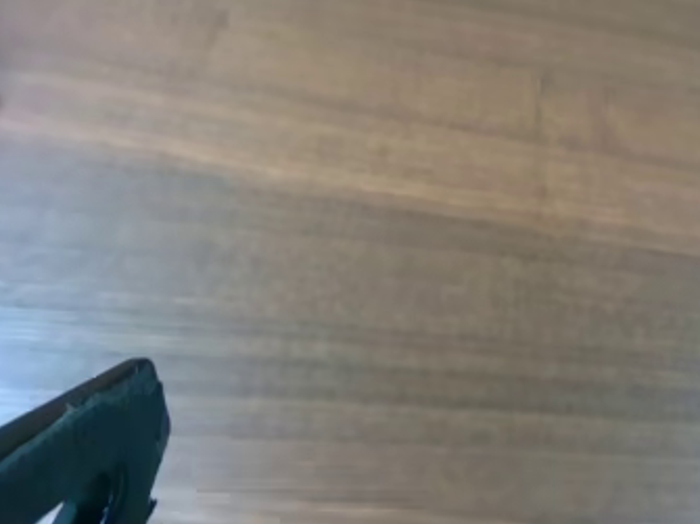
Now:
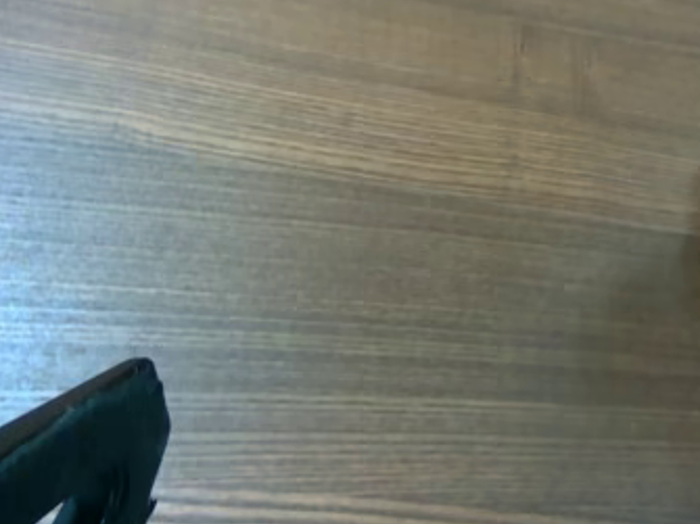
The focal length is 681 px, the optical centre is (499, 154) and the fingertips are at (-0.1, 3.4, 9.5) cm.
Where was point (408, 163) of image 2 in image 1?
[442, 191]
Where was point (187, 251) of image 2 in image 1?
[227, 264]
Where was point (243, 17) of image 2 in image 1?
[283, 65]
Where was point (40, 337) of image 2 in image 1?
[79, 340]
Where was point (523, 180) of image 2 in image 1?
[554, 207]
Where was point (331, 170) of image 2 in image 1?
[367, 195]
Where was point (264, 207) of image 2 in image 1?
[303, 227]
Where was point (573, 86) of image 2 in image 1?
[593, 128]
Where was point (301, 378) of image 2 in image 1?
[341, 388]
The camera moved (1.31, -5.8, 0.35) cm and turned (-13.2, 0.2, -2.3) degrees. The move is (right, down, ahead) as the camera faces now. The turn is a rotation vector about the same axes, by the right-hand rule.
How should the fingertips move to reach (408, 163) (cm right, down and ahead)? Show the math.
In image 1: (442, 191)
Lens distortion: small
Corrected for the turn = (442, 191) rotated by (13.2, -0.2, 2.3) degrees = (440, 30)
Parallax in y = 30 − 163 = -133 px
Pixels from centre = 30 − 154 = -124 px
Depth = (focal length × move down − pixels from centre × move ahead) / parallax = (681 × (-5.8) − (-124) × 0.35) / (-133) = (-3949.8 − (-43.4)) / (-133) = -3906.4 / (-133) = 29.4 cm
Right of the camera = (x − centre x) × depth / focal length = (408 − 499) × 29.4 / 681 = -3.9 cm
Down from the camera = (y − centre y) × depth / focal length = (163 − 154) × 29.4 / 681 = 0.4 cm
Offset = (right, down, depth) − fingertips = (-3.9, 0.4, 29.4) − (-0.1, 3.4, 9.5) = (-3.8, -3.0, 19.9) cm
Between the fingers? no
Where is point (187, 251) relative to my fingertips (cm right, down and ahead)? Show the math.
In image 1: (227, 264)
Lens distortion: small
Corrected for the turn = (227, 264) rotated by (13.2, -0.2, 2.3) degrees = (226, 95)
Parallax in y = 95 − 251 = -156 px
Pixels from centre = 95 − 154 = -59 px
Depth = (focal length × move down − pixels from centre × move ahead) / parallax = (681 × (-5.8) − (-59) × 0.35) / (-156) = (-3949.8 − (-20.65)) / (-156) = -3929.15 / (-156) = 25.2 cm
Right of the camera = (x − centre x) × depth / focal length = (187 − 499) × 25.2 / 681 = -11.5 cm
Down from the camera = (y − centre y) × depth / focal length = (251 − 154) × 25.2 / 681 = 3.6 cm
Offset = (right, down, depth) − fingertips = (-11.5, 3.6, 25.2) − (-0.1, 3.4, 9.5) = (-11.4, 0.2, 15.7) cm
Between the fingers? no
